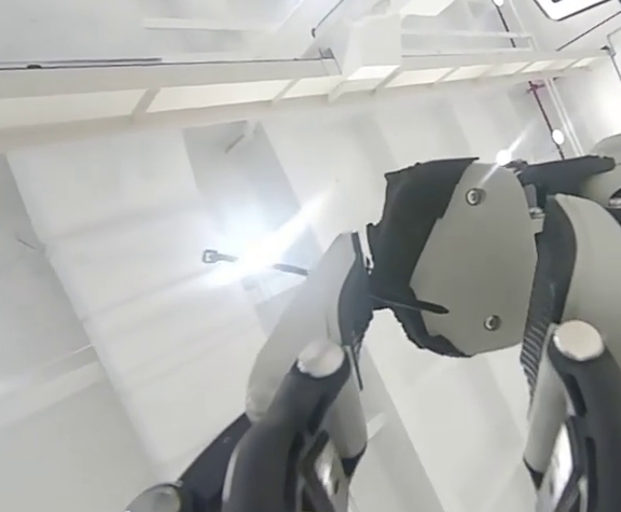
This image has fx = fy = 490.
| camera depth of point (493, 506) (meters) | 5.29 |
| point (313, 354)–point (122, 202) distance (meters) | 4.84 |
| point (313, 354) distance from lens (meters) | 0.10 |
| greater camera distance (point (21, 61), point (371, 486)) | point (371, 486) |
